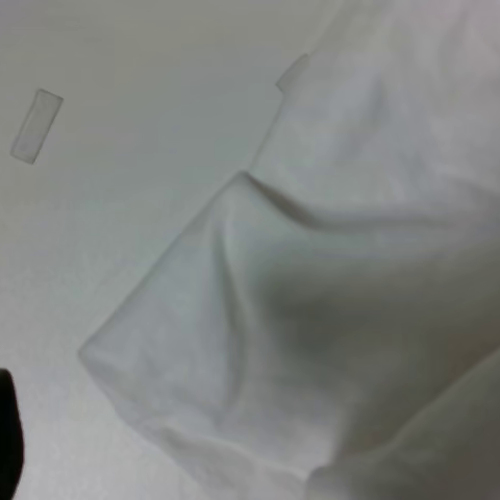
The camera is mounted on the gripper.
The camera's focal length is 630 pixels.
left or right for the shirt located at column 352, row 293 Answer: Right
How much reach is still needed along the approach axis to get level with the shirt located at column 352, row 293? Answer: About 100mm
